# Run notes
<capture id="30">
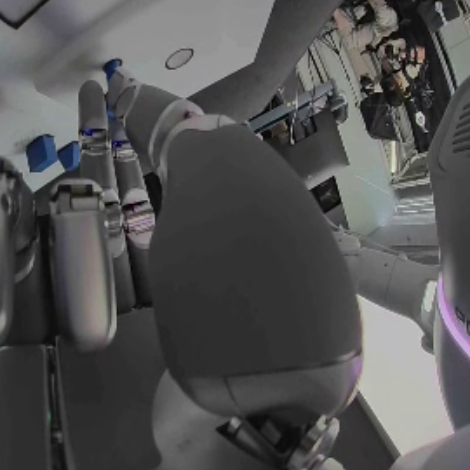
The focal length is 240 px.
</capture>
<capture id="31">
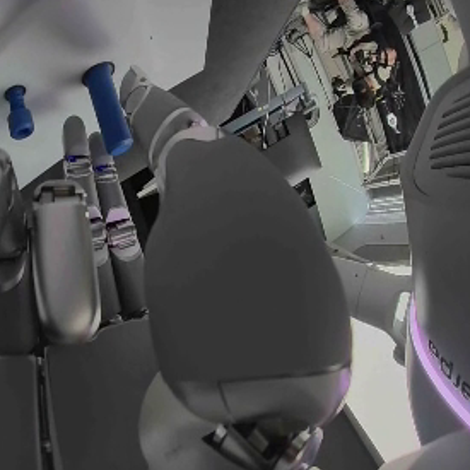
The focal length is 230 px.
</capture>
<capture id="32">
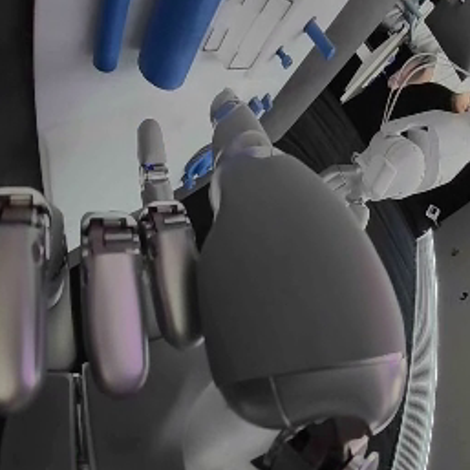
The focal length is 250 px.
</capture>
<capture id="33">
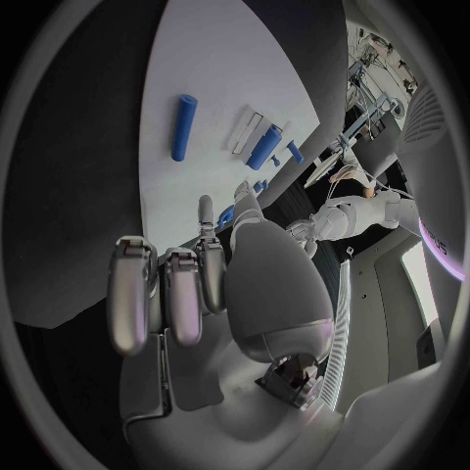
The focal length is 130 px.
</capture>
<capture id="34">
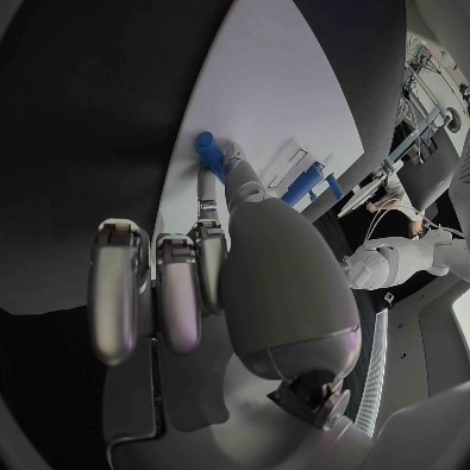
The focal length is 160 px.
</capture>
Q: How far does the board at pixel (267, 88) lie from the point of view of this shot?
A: 9 centimeters
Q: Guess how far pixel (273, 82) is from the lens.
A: 9 centimeters
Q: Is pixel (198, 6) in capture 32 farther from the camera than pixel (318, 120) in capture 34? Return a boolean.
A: false
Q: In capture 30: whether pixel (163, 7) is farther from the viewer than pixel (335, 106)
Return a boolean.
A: false
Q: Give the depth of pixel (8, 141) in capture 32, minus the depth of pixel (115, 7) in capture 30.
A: 3 centimeters
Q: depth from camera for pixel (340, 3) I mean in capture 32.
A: 27 centimeters
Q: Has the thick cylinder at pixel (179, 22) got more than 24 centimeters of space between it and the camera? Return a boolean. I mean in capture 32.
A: false
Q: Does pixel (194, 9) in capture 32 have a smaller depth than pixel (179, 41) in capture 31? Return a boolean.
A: true
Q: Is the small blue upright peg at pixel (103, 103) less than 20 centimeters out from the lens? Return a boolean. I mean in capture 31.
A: true
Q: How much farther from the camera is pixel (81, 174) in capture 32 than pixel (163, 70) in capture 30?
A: 5 centimeters
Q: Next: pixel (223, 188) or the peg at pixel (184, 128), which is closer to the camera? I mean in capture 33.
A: the peg at pixel (184, 128)
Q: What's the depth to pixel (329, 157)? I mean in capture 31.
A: 312 centimeters
